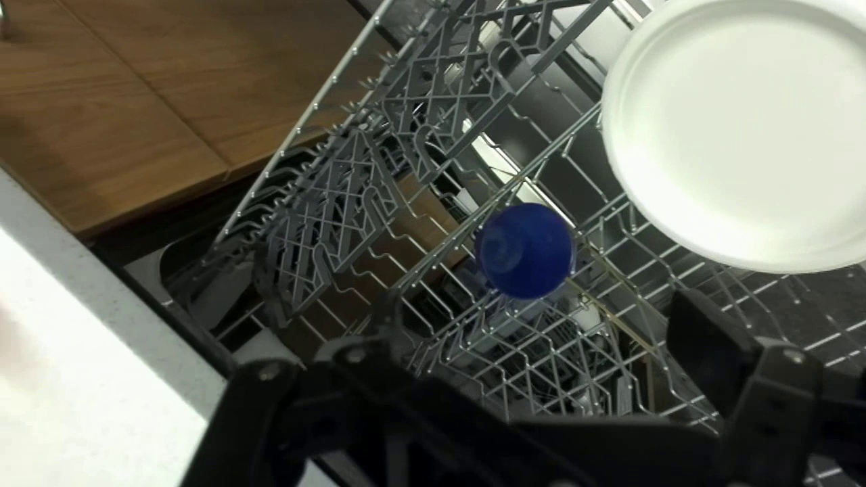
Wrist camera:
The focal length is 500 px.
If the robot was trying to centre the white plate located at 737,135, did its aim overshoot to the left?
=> yes
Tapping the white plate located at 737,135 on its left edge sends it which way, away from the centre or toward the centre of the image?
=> away from the centre
